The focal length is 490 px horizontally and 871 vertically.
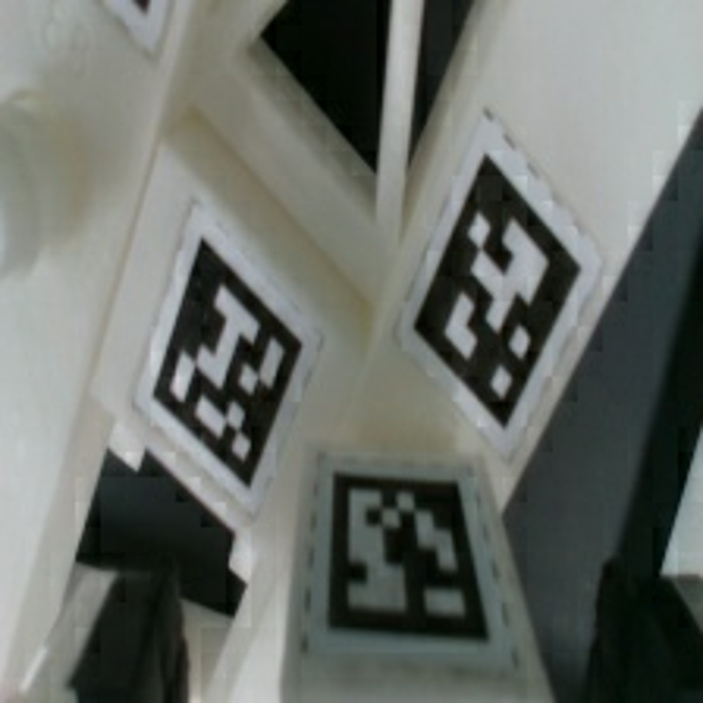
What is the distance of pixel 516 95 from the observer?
0.086 metres

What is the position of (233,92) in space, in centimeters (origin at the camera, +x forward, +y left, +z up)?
(9.7, 2.4, 2.8)

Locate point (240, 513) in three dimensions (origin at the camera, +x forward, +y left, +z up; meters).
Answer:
(0.105, 0.025, -0.020)

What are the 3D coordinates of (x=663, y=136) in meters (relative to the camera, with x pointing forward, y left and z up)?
(0.086, -0.053, 0.020)

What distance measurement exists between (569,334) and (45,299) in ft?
0.329

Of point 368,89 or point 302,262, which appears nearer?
point 302,262

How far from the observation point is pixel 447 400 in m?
0.098

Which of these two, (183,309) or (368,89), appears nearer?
(183,309)

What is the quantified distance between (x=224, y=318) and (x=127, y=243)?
0.064 ft

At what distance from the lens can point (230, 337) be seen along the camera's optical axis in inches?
3.83

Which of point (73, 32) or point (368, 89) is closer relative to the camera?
point (73, 32)

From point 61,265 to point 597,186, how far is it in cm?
10.0

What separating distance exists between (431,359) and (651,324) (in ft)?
0.430

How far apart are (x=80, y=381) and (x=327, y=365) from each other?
0.163ft

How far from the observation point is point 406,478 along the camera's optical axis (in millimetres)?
80

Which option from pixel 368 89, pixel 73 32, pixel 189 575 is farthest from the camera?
pixel 189 575

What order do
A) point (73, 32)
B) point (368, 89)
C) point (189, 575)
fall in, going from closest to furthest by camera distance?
1. point (73, 32)
2. point (368, 89)
3. point (189, 575)

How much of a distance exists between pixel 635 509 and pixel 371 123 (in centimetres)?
13.8

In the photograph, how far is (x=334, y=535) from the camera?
7.2 centimetres

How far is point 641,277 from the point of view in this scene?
182mm

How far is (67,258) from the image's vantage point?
0.094 m

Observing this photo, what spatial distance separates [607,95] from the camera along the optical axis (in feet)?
0.281

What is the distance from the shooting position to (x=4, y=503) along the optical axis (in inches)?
4.15
